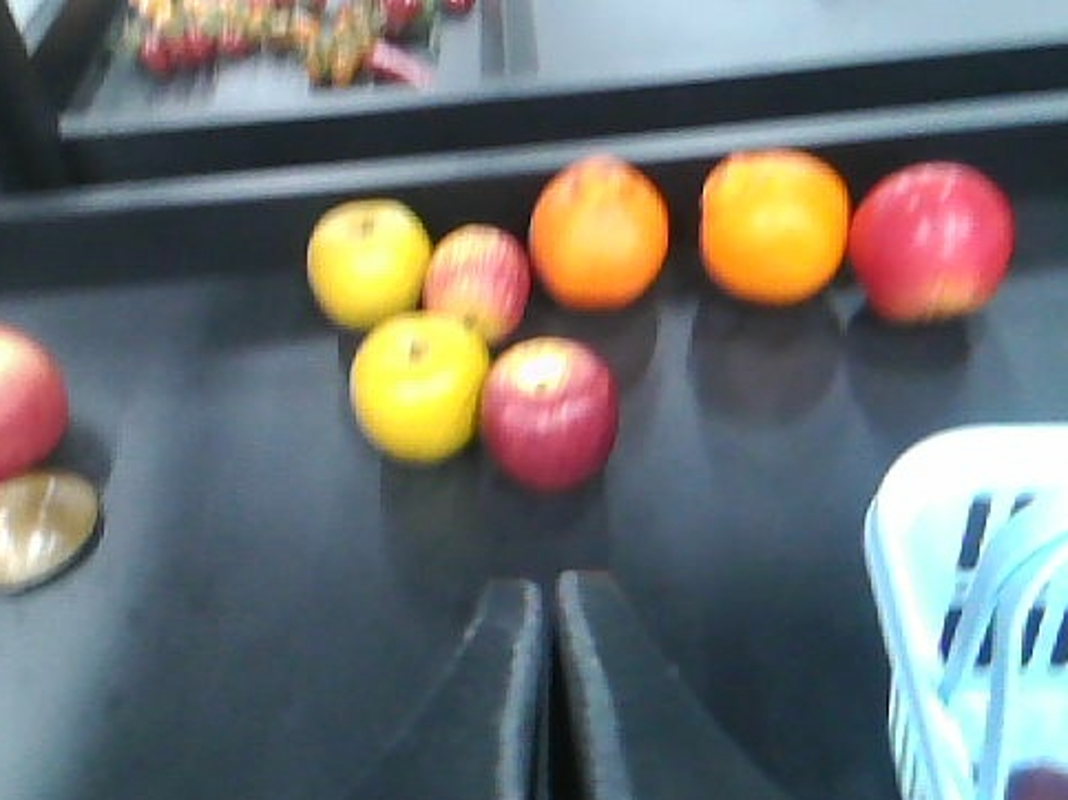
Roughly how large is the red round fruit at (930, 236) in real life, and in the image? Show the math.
Actual size ≈ 9.6 cm
Edge pixels: (930, 162), (930, 319)
Size in the image = 319 - 162 = 157 px
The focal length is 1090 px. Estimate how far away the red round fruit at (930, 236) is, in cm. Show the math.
Depth = focal length × actual size / size in the image = 1090 × 9.6 / 157 = 66.6 cm
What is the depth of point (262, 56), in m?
1.045
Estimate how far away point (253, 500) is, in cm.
63.0
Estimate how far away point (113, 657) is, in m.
0.556
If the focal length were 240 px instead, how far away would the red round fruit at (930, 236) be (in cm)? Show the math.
Depth = focal length × actual size / size in the image = 240 × 9.6 / 157 = 14.7 cm
